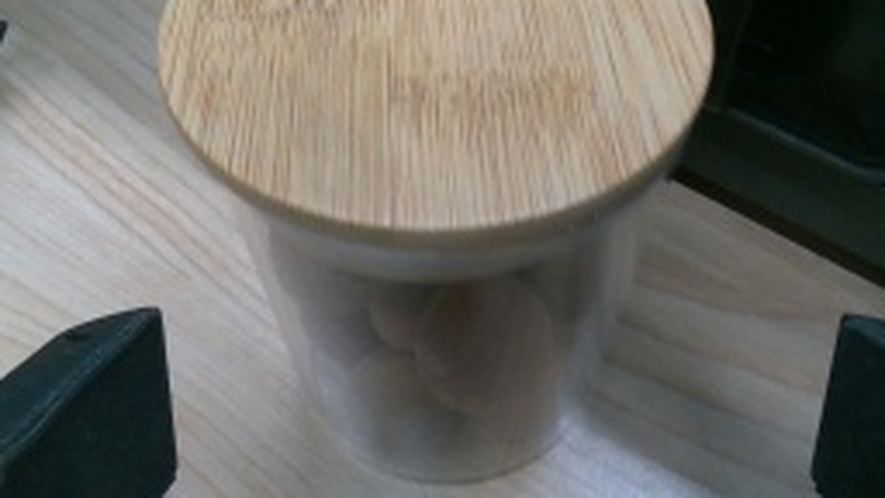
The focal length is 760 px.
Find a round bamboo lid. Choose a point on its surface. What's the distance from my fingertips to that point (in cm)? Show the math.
Where the fingertips would meet: at (484, 335), depth ≈ 11.2 cm
Round bamboo lid: at (437, 46), depth ≈ 8.7 cm
Forward = object depth − fingertip depth = 8.7 − 11.2 = -2.5 cm
Right of the fingertips ≈ -0.7 cm
Down from the fingertips ≈ -3.5 cm
Total distance = √(forward² + right² + down²) = √((-2.5)² + (-0.7)² + (-3.5)²) = 4.4 cm
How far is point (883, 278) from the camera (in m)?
0.163
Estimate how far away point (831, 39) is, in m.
0.124
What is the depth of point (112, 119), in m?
0.201
